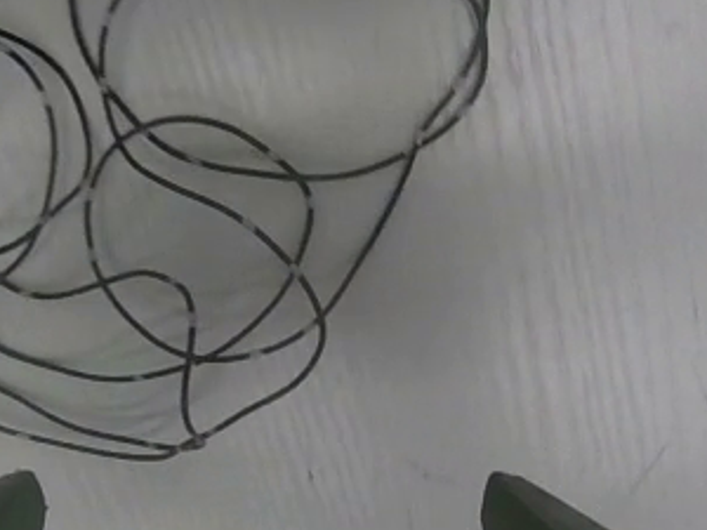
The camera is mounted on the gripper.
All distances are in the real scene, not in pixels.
As the crow flies, pixel (479,458) to pixel (196,78) is 10.8 cm.
The range from the camera to pixel (533,453) is 21.9 cm.
The camera is separated from pixel (479,458) by 21.9 cm.
From where the picture was taken, pixel (177,498) is about 22.2 cm away.
Measured point to point, pixel (420,64) and pixel (361,168) are 2.4 cm apart.
The z-distance from the camera to pixel (196,78) is 20.1 cm.
